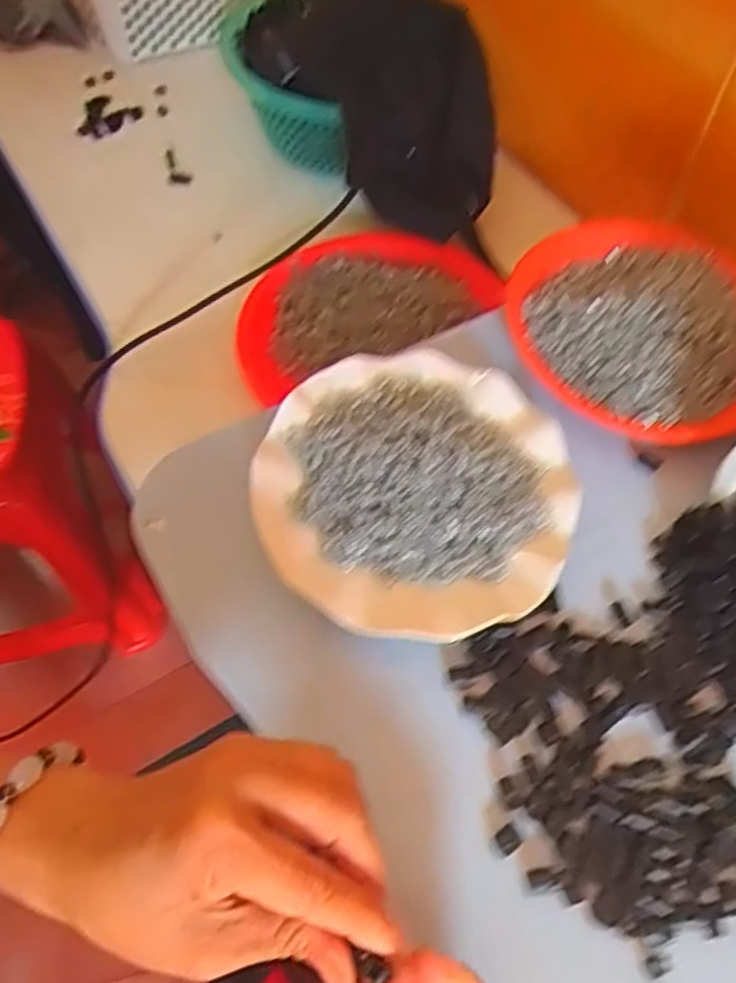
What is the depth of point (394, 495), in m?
0.406
